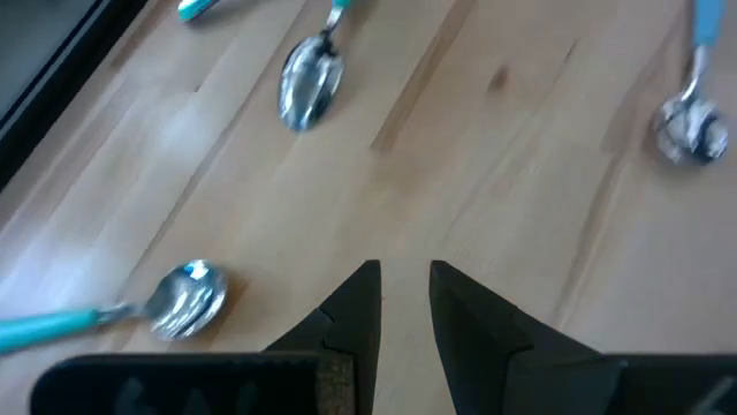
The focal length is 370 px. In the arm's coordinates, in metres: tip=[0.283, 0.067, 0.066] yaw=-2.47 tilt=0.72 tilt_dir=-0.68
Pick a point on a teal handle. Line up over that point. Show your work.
Teal handle: at (24, 332)
Where the gripper would land: (424, 304)
Offset right in the image ≈ -0.229 m
Offset up in the image ≈ -0.011 m
Image right, in the arm's axes = (cos(yaw), sin(yaw)) = (cos(-2.47), sin(-2.47)) = (-0.783, -0.622)
Image up, in the arm's axes = (-sin(yaw), cos(yaw)) = (0.622, -0.783)
Move = offset right × image right + offset up × image up = -0.229 × (-0.783, -0.622) + (-0.011) × (0.622, -0.783) = (0.172, 0.151) m
Goal = tip + move = (0.283, 0.067) + (0.172, 0.151) = (0.455, 0.218) m
Distance to move = √(0.172² + 0.151²) = 0.229 m
Lined up to begin with (within 0.02 m)? 0.229 ≥ 0.02, so no
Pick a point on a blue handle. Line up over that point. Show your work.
Blue handle: at (705, 29)
Where the gripper would land: (424, 304)
Offset right in the image ≈ 0.151 m
Offset up in the image ≈ 0.132 m
Image right, in the arm's axes = (cos(yaw), sin(yaw)) = (cos(-2.47), sin(-2.47)) = (-0.783, -0.622)
Image up, in the arm's axes = (-sin(yaw), cos(yaw)) = (0.622, -0.783)
Move = offset right × image right + offset up × image up = 0.151 × (-0.783, -0.622) + 0.132 × (0.622, -0.783) = (-0.036, -0.197) m
Goal = tip + move = (0.283, 0.067) + (-0.036, -0.197) = (0.247, -0.130) m
Distance to move = √((-0.036)² + (-0.197)²) = 0.200 m
Lined up to begin with (within 0.02 m)? 0.200 ≥ 0.02, so no
